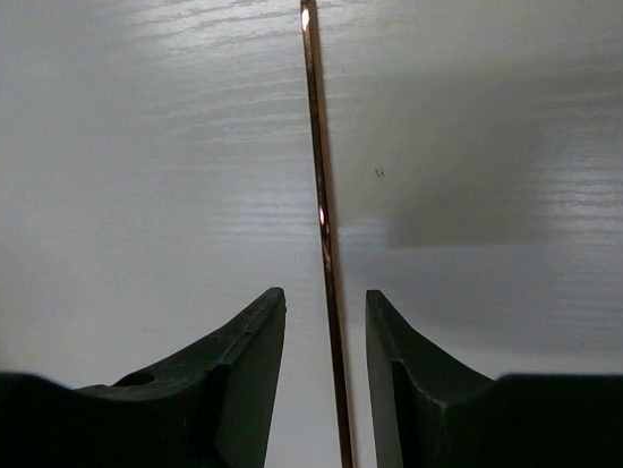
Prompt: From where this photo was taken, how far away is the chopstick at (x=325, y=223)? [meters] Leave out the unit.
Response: 0.164

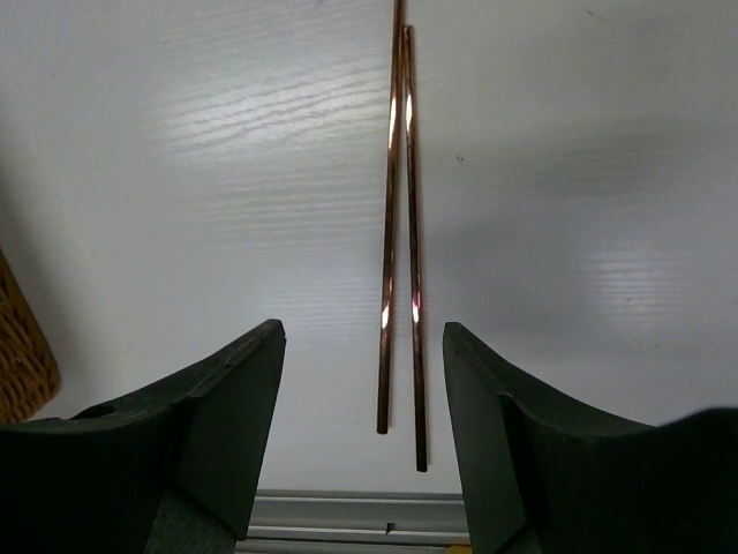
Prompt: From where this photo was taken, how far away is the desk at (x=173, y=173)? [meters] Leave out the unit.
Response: 0.223

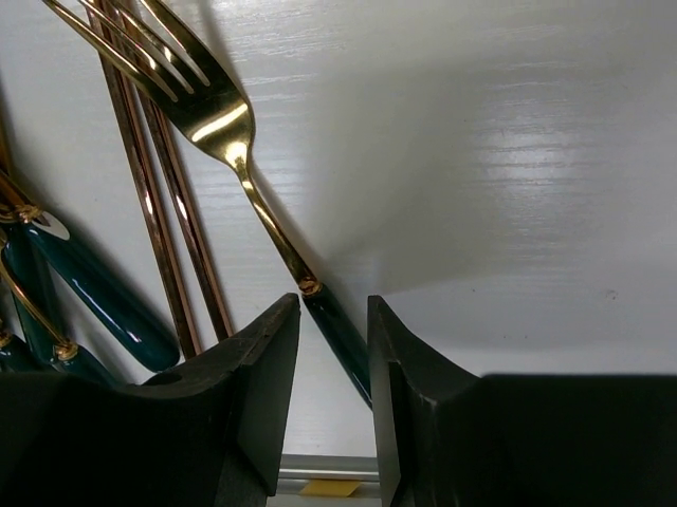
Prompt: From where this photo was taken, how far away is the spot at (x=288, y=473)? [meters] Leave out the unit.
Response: 0.267

